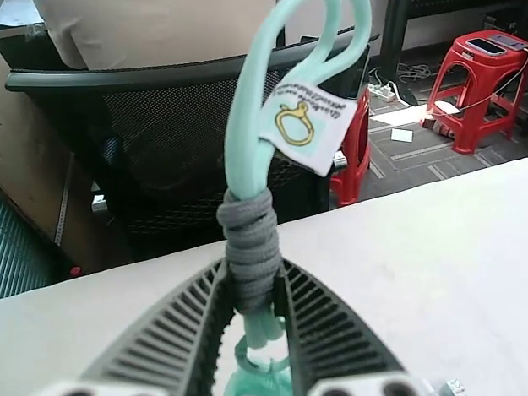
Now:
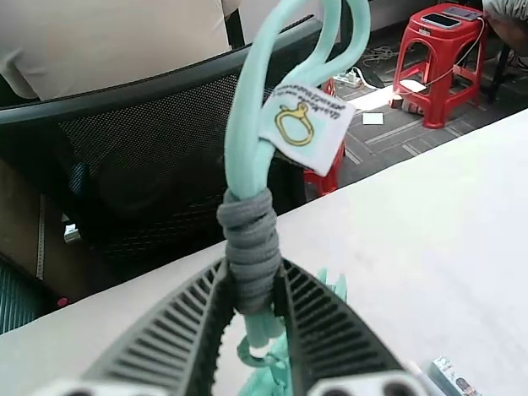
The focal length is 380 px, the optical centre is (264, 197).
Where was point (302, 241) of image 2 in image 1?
[321, 246]
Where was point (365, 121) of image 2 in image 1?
[394, 136]
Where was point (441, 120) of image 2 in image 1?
[471, 146]
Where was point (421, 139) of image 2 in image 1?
[448, 163]
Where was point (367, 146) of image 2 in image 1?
[393, 162]
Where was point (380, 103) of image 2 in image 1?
[411, 120]
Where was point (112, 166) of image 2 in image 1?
[144, 145]
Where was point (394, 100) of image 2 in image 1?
[426, 120]
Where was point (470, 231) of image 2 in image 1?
[495, 261]
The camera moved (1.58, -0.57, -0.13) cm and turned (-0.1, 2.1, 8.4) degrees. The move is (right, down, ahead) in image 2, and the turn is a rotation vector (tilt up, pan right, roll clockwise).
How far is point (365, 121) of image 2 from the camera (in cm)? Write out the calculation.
Same point in image 1: (394, 136)
Lens distortion: small
With the camera's turn undone = (394, 136) rotated by (0.1, -2.1, -8.4) degrees = (369, 119)
Shift in x = 369 - 365 = 4 px, too small to triangulate
Estimated depth ≈ 213.8 cm
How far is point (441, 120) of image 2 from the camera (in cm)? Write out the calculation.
Same point in image 1: (471, 146)
Lens distortion: small
With the camera's turn undone = (471, 146) rotated by (0.1, -2.1, -8.4) degrees = (444, 118)
Shift in x = 444 - 441 = 3 px, too small to triangulate
Estimated depth ≈ 199.1 cm
